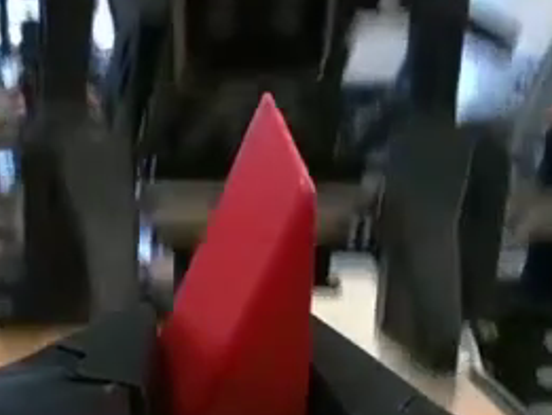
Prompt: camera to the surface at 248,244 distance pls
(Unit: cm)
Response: 8.7 cm

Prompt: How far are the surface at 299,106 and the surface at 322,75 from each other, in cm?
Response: 1.1 cm

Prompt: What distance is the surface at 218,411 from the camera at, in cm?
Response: 8.3 cm

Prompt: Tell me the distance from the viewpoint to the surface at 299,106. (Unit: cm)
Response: 21.1 cm

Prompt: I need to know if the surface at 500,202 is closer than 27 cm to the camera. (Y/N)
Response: Y

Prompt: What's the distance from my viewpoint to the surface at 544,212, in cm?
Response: 20.7 cm

